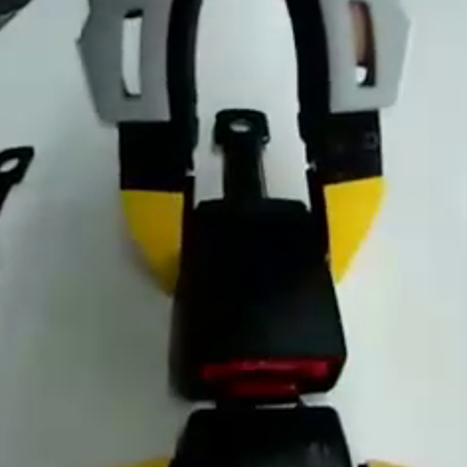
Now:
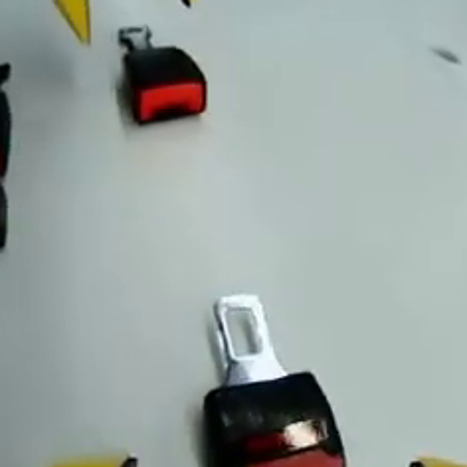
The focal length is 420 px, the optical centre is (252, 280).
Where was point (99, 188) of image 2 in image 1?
out of view
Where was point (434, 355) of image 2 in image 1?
out of view
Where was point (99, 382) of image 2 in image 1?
out of view
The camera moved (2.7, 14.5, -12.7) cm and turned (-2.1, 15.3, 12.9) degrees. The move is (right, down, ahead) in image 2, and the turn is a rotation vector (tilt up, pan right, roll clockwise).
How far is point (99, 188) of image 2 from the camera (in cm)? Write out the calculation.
Match in image 1: out of view, so can't triangulate
Depth by eye ~ 23.1 cm
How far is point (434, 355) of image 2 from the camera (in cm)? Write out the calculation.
Match in image 1: out of view, so can't triangulate
Depth by eye ~ 20.7 cm
